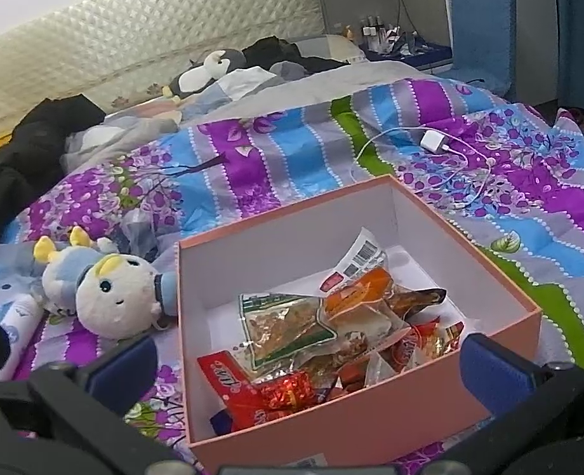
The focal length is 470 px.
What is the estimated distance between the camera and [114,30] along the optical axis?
1857 mm

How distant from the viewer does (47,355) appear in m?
0.651

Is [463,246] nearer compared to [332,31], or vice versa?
[463,246]

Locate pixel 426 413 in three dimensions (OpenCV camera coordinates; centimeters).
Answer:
(11.4, 15.1, 37.3)

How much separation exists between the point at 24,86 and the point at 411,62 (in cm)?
174.6

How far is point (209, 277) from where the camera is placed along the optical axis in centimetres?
65.4

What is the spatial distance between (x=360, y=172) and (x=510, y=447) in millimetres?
878

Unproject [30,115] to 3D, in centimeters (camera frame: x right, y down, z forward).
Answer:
(-76.1, -34.5, 118.1)

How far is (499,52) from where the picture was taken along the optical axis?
5.399ft

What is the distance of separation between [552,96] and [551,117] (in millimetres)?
116

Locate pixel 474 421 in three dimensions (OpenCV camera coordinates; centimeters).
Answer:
(17.3, 17.8, 40.3)

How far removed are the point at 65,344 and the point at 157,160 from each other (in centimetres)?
42.9

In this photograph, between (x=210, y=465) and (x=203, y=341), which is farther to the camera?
(x=203, y=341)

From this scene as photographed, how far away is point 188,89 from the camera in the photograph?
167.9cm

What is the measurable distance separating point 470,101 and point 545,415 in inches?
41.06

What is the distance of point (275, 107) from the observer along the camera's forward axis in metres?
1.225

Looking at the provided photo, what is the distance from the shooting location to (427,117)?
96.9cm

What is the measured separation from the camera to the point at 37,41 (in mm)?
1761

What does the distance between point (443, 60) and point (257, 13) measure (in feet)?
2.881

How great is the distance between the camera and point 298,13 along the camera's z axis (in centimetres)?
204.7

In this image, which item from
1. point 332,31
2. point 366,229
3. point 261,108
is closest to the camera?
point 366,229

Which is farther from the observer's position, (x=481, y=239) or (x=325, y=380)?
(x=481, y=239)

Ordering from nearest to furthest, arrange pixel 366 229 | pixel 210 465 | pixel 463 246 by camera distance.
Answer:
pixel 210 465
pixel 463 246
pixel 366 229
